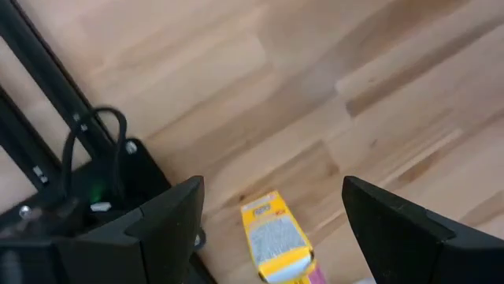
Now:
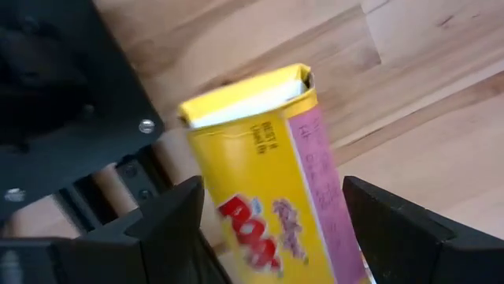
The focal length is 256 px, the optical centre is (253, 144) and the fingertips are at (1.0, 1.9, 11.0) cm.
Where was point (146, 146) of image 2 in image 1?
[194, 252]
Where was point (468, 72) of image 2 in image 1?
[391, 171]
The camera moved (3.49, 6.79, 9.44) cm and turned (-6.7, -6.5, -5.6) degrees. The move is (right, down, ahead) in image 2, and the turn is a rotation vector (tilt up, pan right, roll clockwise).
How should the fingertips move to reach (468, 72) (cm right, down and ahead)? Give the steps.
Match in image 1: (391, 171)
Lens distortion: small
Without the rotation = (391, 171) rotated by (6.7, 6.5, 5.6) degrees = (427, 157)
Parallax in y = 157 - 72 = 85 px
Pixels from centre = 157 - 144 = 13 px
Depth = (focal length * move down - pixels from centre * move ahead) / parallax = (256 * 6.79 - 13 * 9.44) / 85 = (1738.24 - 122.72) / 85 = 1615.52 / 85 = 19.0 cm
Right of the camera: about 16.1 cm
Down from the camera: about -5.4 cm
From the fingertips = (right, down, depth) - fingertips = (16.1, -5.4, 19.0) - (1.0, 1.9, 11.0) = (15.1, -7.3, 8.0) cm
Between the fingers? no
